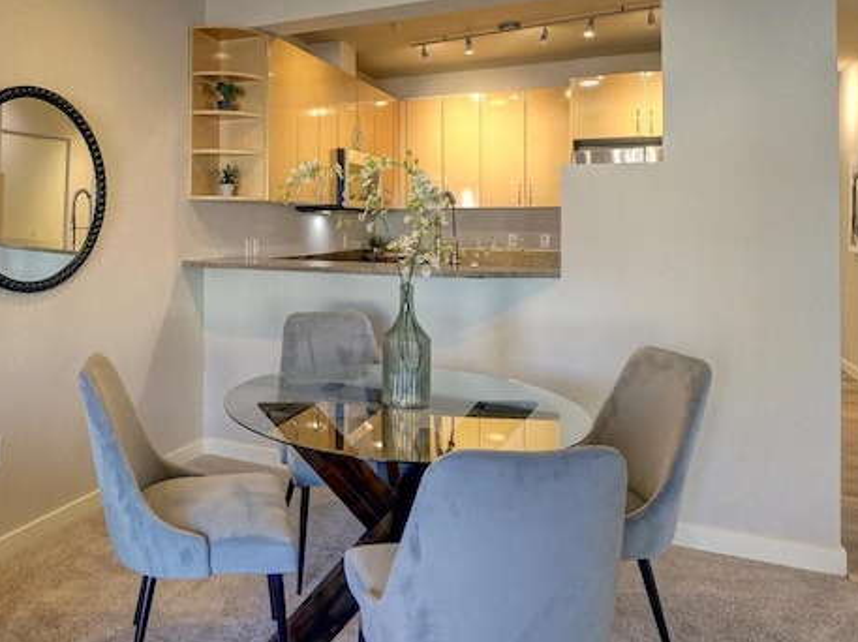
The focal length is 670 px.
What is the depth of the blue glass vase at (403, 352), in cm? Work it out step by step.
Endpoints: (406, 281), (406, 409)
True size ≈ 39.2 cm
Apparent size = 409 − 281 = 128 px
Depth = focal length × true size ÷ apparent size = 670 × 39.2 ÷ 128 = 205.2 cm
